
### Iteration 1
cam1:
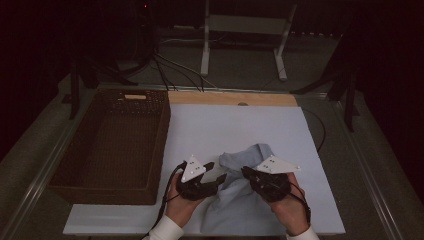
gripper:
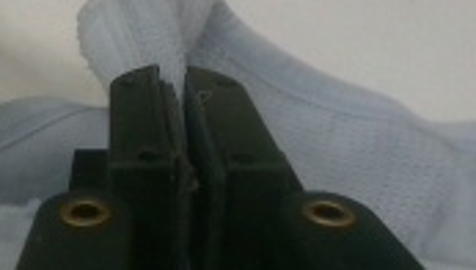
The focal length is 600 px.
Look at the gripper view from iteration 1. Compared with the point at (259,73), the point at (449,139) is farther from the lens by 44 millimetres.

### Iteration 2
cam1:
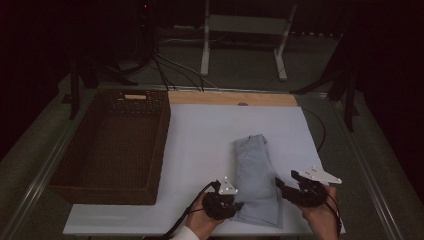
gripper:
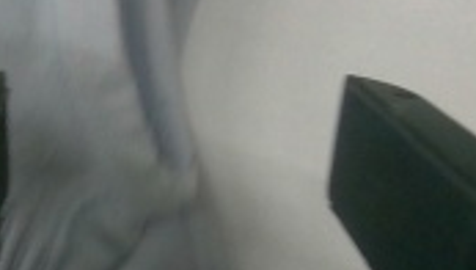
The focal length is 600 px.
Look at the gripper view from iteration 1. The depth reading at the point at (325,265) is 67 millimetres.
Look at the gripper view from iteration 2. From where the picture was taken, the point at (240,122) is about 199 millimetres away.
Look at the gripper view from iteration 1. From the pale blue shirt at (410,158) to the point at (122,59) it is 123 millimetres.
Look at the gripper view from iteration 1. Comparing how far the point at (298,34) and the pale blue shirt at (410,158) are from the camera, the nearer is the pale blue shirt at (410,158).
